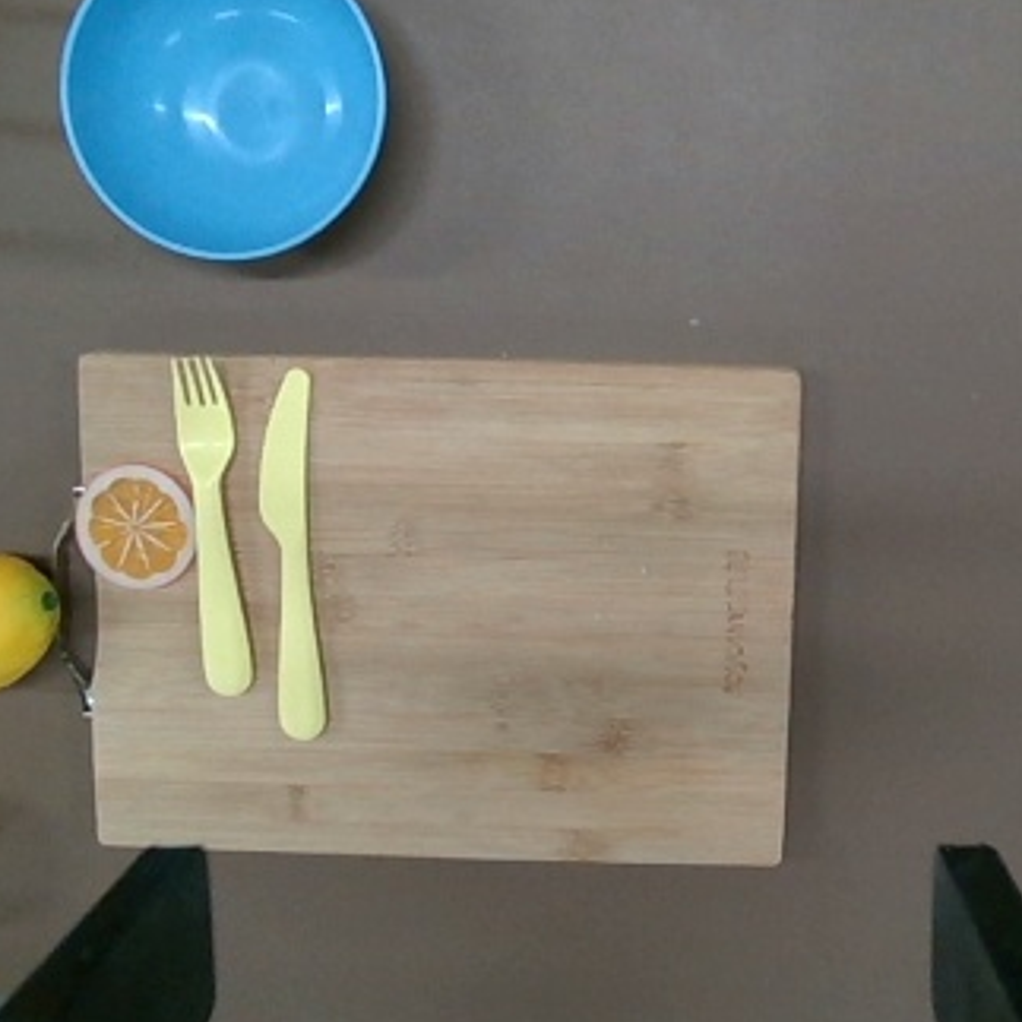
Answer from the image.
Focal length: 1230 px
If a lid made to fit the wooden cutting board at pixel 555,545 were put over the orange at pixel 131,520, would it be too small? no
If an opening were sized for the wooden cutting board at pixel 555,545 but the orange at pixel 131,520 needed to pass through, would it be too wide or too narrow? too wide
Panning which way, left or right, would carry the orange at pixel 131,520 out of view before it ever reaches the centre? right
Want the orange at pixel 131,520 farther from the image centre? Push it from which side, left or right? right
